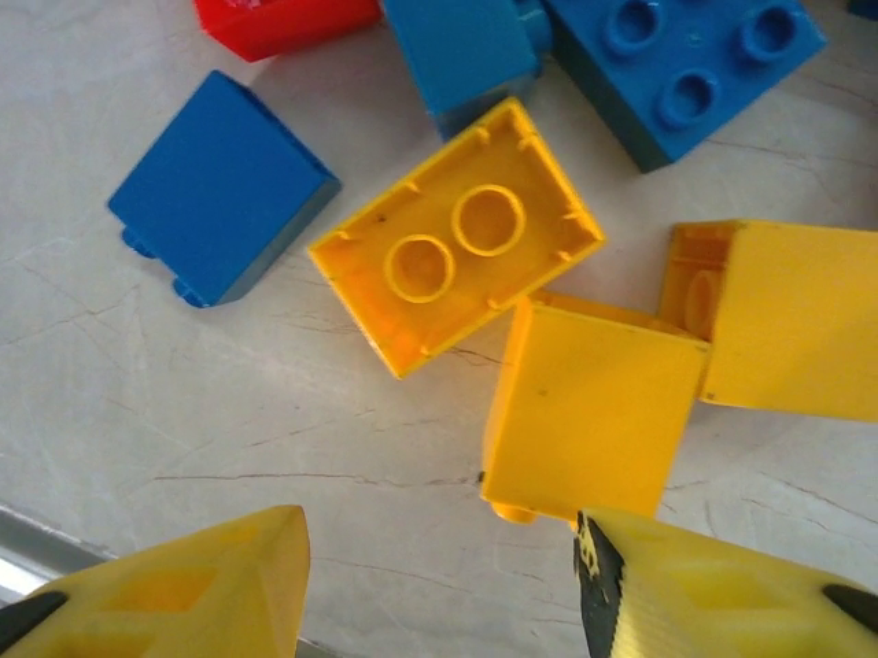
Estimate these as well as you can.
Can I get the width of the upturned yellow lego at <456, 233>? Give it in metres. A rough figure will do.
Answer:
Probably around 0.03 metres.
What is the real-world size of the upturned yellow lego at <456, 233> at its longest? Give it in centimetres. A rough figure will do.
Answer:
5 centimetres or so.
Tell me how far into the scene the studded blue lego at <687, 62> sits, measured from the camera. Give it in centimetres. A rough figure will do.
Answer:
9 centimetres, roughly.
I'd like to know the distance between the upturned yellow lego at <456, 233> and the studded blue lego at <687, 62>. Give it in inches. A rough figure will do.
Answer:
Close to 2 inches.
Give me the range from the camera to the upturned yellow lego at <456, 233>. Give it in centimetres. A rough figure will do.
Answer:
Roughly 10 centimetres from the viewpoint.
